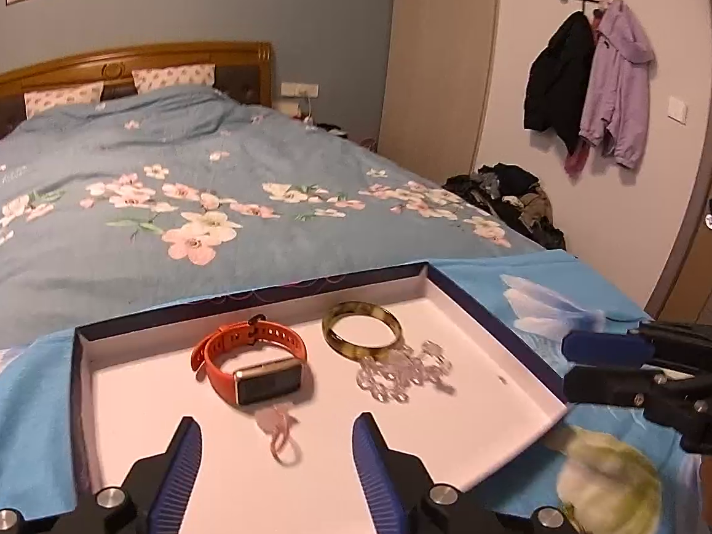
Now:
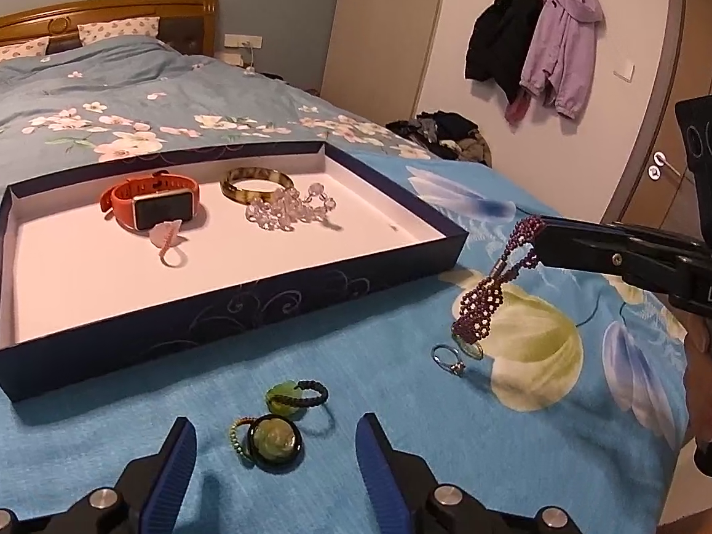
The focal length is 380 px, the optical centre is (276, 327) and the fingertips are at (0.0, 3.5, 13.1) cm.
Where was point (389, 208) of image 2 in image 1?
[498, 354]
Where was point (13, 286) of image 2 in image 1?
[102, 476]
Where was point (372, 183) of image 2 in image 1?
[479, 321]
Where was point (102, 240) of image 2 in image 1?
[197, 414]
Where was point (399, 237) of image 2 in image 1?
[511, 396]
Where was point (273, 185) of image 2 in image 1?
[379, 327]
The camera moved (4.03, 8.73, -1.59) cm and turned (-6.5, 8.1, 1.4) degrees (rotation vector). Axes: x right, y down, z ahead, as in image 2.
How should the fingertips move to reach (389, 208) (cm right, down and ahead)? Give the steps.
Match in image 1: (498, 354)
Lens distortion: too large to triangulate
Depth by eye ≈ 30.3 cm
Right of the camera ≈ 9.7 cm
Down from the camera ≈ -10.2 cm
Offset = (right, down, depth) − fingertips = (9.7, -10.2, 30.3) − (0.0, 3.5, 13.1) = (9.7, -13.7, 17.2) cm
Would the fingertips close on that exact spot? no
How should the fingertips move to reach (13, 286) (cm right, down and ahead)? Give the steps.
Match in image 1: (102, 476)
Lens distortion: too large to triangulate
Depth by eye ≈ 18.7 cm
Right of the camera ≈ -15.7 cm
Down from the camera ≈ -2.4 cm
Offset = (right, down, depth) − fingertips = (-15.7, -2.4, 18.7) − (0.0, 3.5, 13.1) = (-15.7, -5.9, 5.6) cm
Would the fingertips close on that exact spot? no
